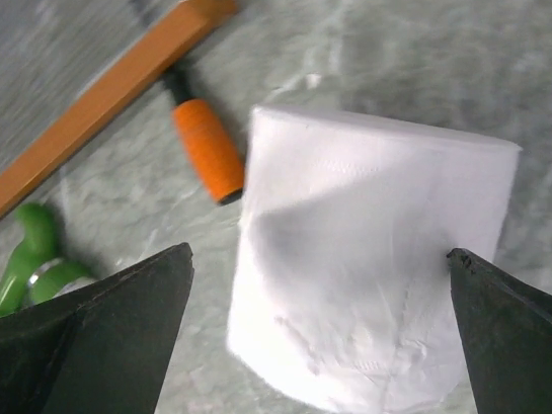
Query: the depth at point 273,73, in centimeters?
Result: The camera is 26.0 centimeters from point 273,73.
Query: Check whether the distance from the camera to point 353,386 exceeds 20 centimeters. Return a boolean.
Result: false
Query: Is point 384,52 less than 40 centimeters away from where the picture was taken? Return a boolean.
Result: true
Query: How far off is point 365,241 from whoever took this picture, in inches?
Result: It's roughly 5.9 inches from the lens.
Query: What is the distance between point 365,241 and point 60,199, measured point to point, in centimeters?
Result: Looks like 28.5 centimeters.
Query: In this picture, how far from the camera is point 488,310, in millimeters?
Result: Depth: 104 millimeters.
